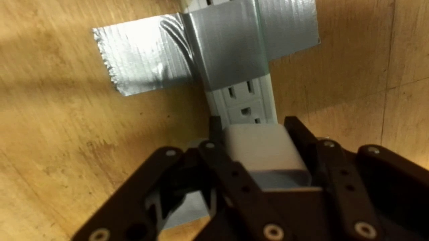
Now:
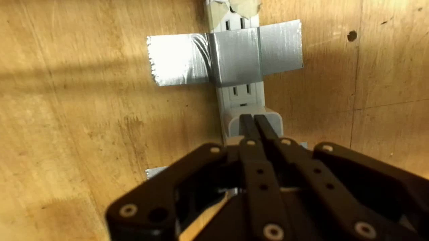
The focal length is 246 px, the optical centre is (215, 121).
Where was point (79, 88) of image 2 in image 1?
[13, 115]
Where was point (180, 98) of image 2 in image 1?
[157, 108]
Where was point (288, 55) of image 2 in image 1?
[299, 29]
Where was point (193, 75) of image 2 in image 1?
[171, 75]
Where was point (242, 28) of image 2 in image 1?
[231, 0]
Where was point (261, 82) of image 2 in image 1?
[267, 75]
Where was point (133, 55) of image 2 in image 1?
[79, 59]
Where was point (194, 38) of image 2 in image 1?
[162, 22]
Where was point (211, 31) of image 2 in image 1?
[186, 10]
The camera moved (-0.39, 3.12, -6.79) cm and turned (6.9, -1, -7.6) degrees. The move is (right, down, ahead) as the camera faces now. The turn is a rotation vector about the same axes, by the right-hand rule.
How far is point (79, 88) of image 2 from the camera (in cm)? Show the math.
Same point in image 1: (13, 115)
Lens distortion: small
Without the rotation = (13, 115) rotated by (-6.9, 1, 7.6) degrees = (21, 118)
Parallax in x = 21 - 79 = -58 px
Pixels from centre = 21 - 215 = -194 px
Depth = (focal length · move right - pixels from centre · move ahead) / parallax = (246 · (-0.39) - (-194) · (-6.79)) / (-58) = (-95.94 - 1317.26) / (-58) = -1413.2 / (-58) = 24.4 cm
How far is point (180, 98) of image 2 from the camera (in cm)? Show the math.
Same point in image 1: (157, 108)
Lens distortion: small
Without the rotation = (157, 108) rotated by (-6.9, 1, 7.6) degrees = (162, 130)
Parallax in y = 130 - 98 = 32 px
Pixels from centre = 130 - 121 = 9 px
Depth = (focal length · move down - pixels from centre · move ahead) / parallax = (246 · 3.12 - 9 · (-6.79)) / 32 = (767.52 - (-61.11)) / 32 = 828.63 / 32 = 25.9 cm
